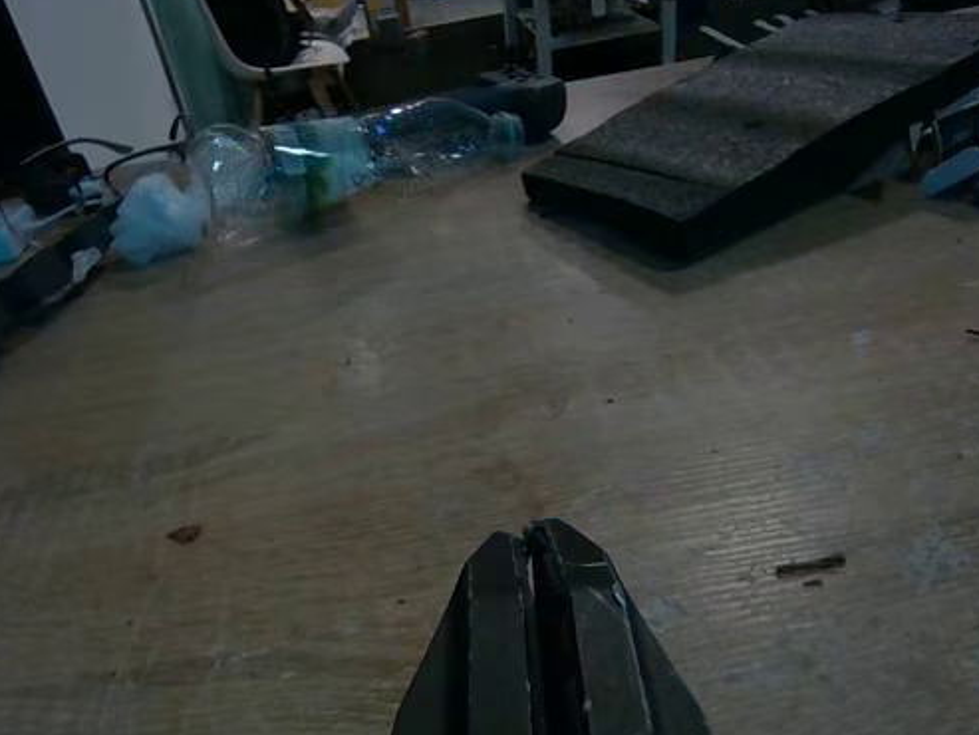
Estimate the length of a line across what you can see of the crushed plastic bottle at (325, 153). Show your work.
Actual span ≈ 17.3 cm
Edge pixels: (210, 189), (473, 107)
Span in pixels = √((473 - 210)² + (189 - 107)²) = 275 px
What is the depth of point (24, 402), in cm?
36.3
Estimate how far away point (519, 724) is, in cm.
7.2
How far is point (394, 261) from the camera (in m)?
0.428
